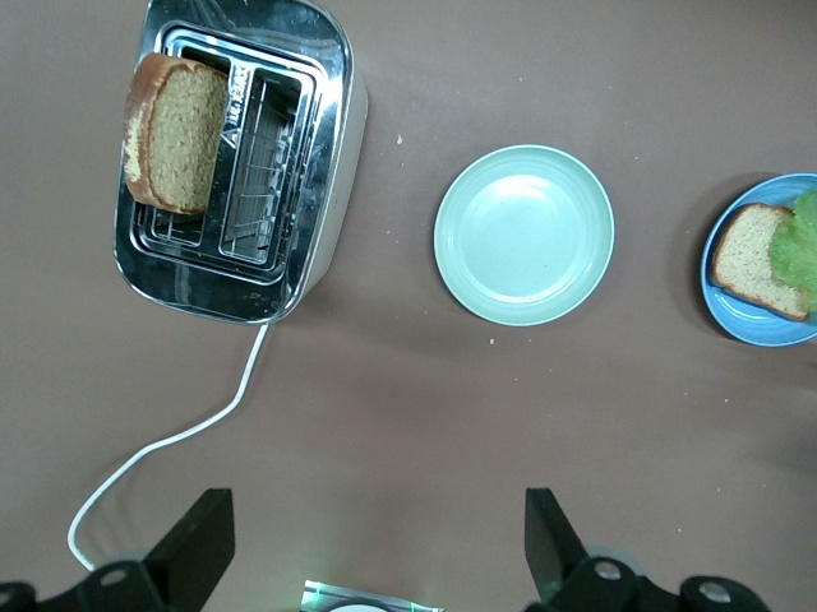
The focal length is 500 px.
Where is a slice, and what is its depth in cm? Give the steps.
Pixel: (176, 96)
Edges: (157, 206), (184, 58)
Span in the image = sqrt((184 - 157)^2 + (206 - 58)^2) = 150 px
Physical span ≈ 10.1 cm
Distance = focal length * physical span / span in the image = 500 * 10.1 / 150 = 33.7 cm
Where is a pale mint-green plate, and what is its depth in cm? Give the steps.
Pixel: (524, 230)
Edges: (434, 235), (613, 235)
Span in the image = 613 - 434 = 179 px
Physical span ≈ 19.9 cm
Distance = focal length * physical span / span in the image = 500 * 19.9 / 179 = 55.6 cm
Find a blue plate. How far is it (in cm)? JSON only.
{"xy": [753, 324], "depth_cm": 58.7}
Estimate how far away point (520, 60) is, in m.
0.526
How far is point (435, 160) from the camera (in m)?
0.548
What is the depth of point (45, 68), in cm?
51.7
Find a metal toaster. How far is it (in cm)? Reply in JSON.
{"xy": [239, 262], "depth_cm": 38.5}
